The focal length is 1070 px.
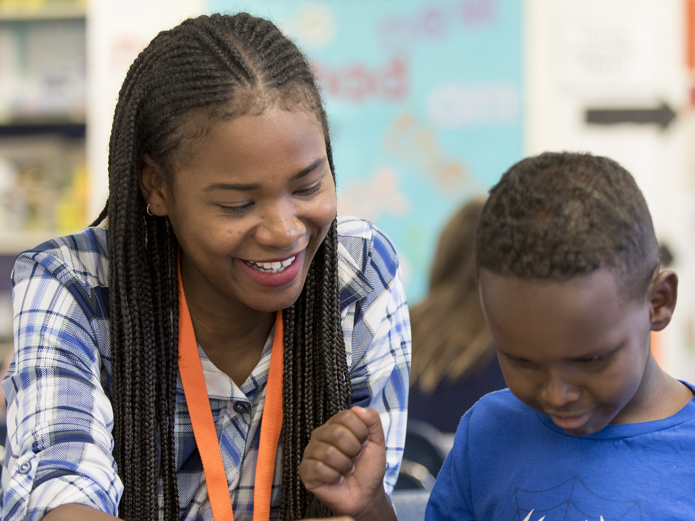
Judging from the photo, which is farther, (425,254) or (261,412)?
(425,254)

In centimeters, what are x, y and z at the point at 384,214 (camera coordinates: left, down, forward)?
(-12, -15, 354)

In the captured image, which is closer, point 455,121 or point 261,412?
point 261,412

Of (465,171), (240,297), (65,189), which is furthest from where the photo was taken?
(65,189)

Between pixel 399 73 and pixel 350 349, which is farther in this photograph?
pixel 399 73

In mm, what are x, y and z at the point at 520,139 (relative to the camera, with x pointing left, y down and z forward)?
(-550, -383, 3397)

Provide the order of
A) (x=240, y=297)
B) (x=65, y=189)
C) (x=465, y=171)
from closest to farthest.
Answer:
(x=240, y=297), (x=465, y=171), (x=65, y=189)

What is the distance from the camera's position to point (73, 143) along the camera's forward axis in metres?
4.56

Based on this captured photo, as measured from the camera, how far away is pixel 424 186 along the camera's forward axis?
11.5 ft

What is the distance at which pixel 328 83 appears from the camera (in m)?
3.62

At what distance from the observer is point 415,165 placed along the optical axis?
3.51 meters

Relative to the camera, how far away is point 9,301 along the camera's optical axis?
14.9 ft

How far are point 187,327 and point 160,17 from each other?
2612 mm

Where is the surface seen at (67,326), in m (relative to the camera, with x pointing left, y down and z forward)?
(0.33, 0.08, 1.28)

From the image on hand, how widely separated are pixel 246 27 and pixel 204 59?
0.09 m

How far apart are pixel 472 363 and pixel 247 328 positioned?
3.80ft

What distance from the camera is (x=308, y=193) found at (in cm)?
127

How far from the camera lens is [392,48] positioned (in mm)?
3540

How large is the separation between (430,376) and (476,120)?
3.91 ft

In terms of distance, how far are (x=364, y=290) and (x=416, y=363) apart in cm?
110

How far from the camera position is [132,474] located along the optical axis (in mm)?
1315

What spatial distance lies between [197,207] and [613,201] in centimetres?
47

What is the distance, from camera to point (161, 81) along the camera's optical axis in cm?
132
